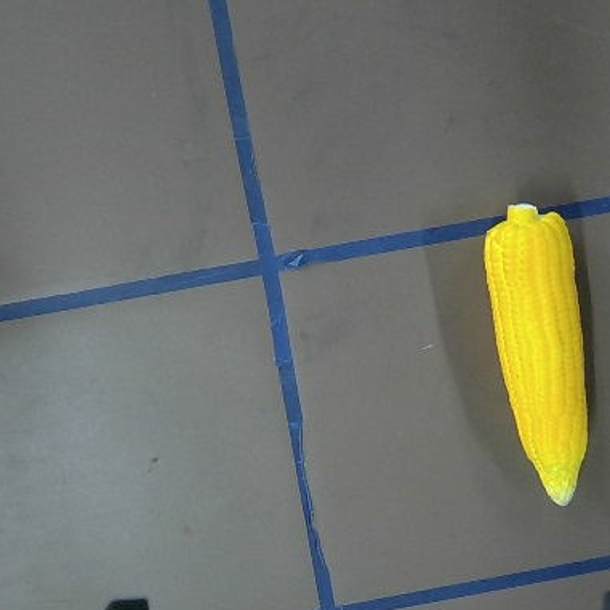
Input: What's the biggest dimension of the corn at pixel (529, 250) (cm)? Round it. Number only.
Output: 19
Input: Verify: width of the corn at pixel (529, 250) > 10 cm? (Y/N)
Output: N
